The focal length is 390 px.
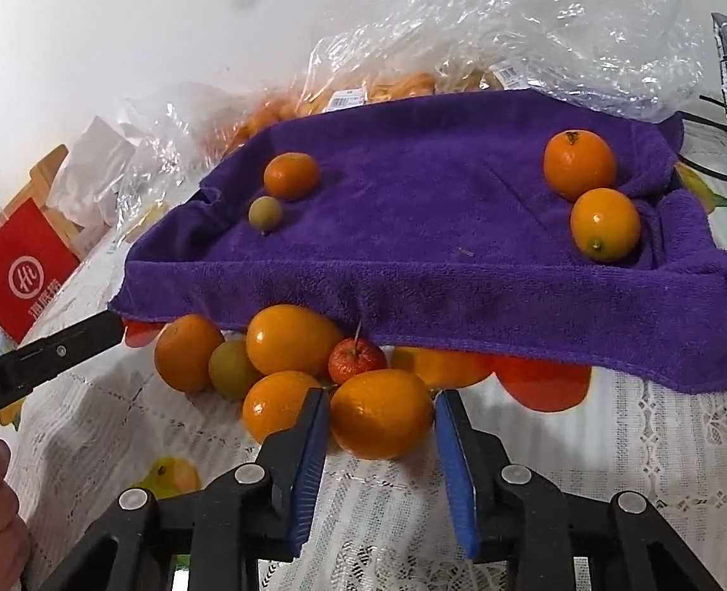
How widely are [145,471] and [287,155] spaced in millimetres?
231

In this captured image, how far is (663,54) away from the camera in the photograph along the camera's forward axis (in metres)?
0.178

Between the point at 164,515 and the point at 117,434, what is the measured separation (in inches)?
5.95

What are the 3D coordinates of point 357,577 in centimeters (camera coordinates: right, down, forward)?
(-0.3, 9.2, 10.3)

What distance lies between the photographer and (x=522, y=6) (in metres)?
0.254

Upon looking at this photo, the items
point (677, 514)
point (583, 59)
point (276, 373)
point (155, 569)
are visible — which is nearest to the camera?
point (155, 569)

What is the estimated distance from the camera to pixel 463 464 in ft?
0.272

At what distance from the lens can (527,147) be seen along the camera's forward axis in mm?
245

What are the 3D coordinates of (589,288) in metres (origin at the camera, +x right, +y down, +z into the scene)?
(0.075, -0.002, 0.115)

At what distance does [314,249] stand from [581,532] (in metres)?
0.203

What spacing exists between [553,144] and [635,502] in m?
0.184

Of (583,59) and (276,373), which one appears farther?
(583,59)

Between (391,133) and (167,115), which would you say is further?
(167,115)

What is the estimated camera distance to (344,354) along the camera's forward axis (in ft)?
0.493

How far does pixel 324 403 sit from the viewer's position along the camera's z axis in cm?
11.3

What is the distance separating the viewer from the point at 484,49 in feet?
0.958

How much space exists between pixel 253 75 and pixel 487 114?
1.316 feet

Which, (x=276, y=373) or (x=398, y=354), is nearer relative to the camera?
(x=276, y=373)

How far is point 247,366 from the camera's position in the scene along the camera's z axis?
163 mm

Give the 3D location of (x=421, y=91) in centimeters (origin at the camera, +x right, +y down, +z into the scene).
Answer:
(5.5, -20.1, 34.5)

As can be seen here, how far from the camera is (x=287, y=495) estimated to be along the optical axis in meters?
0.073

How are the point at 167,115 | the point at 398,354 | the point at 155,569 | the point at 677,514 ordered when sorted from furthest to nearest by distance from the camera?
the point at 167,115 → the point at 398,354 → the point at 677,514 → the point at 155,569

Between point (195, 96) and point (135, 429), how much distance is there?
384 mm
